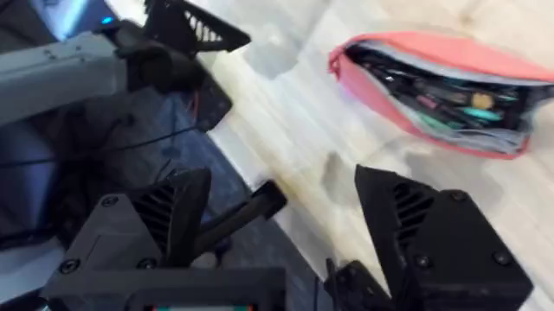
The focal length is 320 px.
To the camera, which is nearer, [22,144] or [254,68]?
[254,68]

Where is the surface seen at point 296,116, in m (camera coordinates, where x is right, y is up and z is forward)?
(0.023, 0.051, 0.467)

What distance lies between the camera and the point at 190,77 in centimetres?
49.7

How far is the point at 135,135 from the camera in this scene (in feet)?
5.462

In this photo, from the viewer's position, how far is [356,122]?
43.3 cm

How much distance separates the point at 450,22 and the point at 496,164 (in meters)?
0.176

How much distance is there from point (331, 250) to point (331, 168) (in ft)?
0.406

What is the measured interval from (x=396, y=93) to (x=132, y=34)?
1.114 ft

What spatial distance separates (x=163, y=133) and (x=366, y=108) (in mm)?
1365

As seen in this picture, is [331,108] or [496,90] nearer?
[496,90]

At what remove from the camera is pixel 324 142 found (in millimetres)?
454

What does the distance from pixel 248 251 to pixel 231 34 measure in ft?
4.253

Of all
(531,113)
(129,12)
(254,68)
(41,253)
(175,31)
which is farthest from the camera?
(41,253)

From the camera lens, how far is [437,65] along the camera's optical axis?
318mm

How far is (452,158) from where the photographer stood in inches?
15.40

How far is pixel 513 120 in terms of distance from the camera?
1.099 ft

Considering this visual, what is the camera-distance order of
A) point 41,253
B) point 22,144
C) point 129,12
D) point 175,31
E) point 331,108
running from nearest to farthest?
point 175,31 < point 331,108 < point 129,12 < point 22,144 < point 41,253

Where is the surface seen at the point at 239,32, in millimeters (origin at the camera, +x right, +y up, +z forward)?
(-43, 124, 331)

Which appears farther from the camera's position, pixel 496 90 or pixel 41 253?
pixel 41 253

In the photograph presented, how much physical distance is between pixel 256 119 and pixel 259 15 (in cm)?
15.4

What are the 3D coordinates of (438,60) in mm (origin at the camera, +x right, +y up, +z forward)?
(157, 90, 316)

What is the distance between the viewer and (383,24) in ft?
1.324

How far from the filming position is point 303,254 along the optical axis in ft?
1.605
